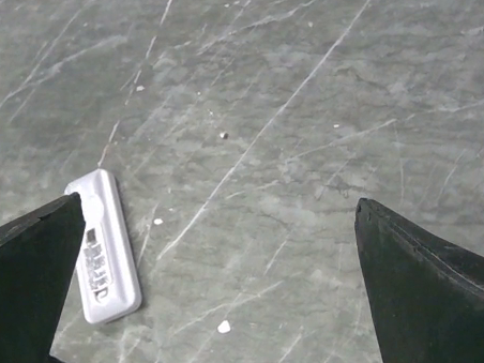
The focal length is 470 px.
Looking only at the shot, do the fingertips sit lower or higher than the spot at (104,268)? Higher.
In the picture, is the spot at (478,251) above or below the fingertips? Below.
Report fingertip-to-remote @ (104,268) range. 26.2 cm.
